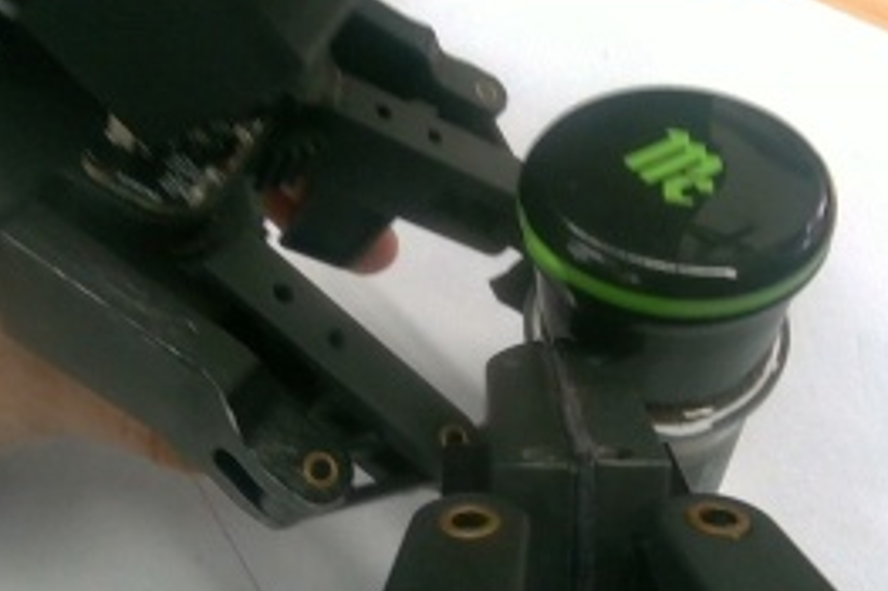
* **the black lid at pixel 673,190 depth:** 9.5 centimetres.
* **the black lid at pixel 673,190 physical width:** 3.9 centimetres.
